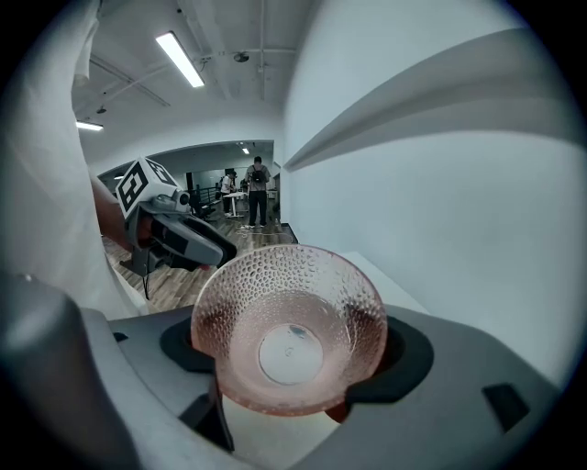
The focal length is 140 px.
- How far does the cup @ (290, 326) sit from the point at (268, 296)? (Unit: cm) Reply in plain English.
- Going straight from the point at (268, 296) to the cup @ (290, 326) covers 3.2 cm.
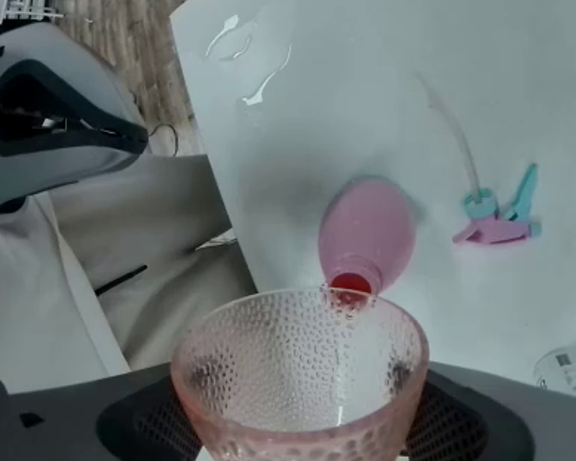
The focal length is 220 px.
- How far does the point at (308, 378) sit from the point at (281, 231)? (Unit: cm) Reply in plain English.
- Going straight from the point at (281, 231) to the point at (308, 378) covers 20.6 cm.
